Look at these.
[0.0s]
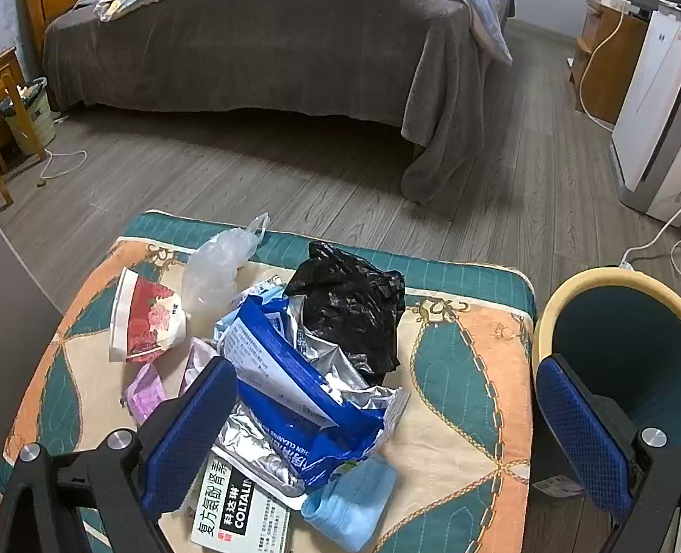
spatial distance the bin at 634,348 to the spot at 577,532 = 280 mm
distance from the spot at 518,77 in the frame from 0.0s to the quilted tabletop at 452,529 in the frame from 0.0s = 1745 mm
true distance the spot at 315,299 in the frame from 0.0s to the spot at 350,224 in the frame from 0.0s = 482 mm
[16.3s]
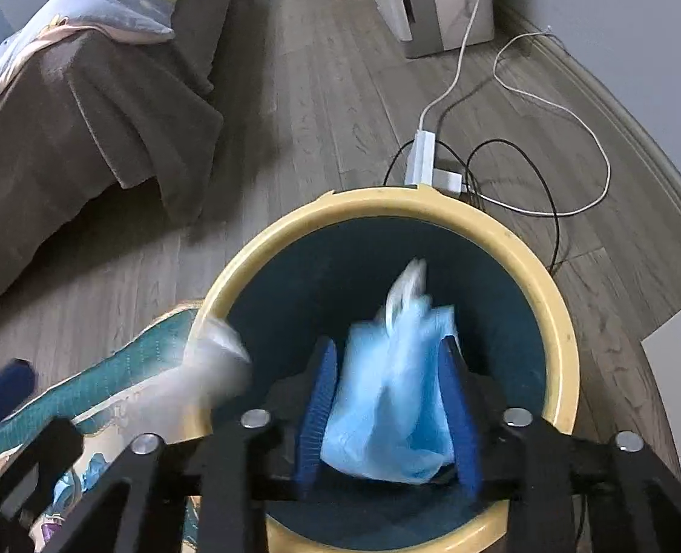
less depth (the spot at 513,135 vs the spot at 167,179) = the spot at 513,135
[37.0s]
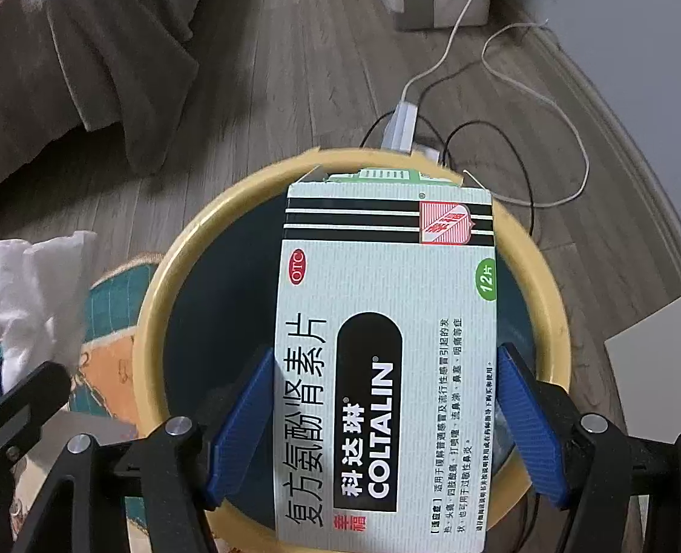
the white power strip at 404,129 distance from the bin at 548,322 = 388 mm
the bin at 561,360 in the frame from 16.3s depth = 168 mm
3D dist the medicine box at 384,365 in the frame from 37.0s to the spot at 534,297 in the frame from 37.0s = 120 mm
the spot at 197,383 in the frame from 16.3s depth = 240 mm
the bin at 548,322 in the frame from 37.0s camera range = 173 mm
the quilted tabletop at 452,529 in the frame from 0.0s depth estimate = 217 mm
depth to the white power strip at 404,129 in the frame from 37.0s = 485 mm
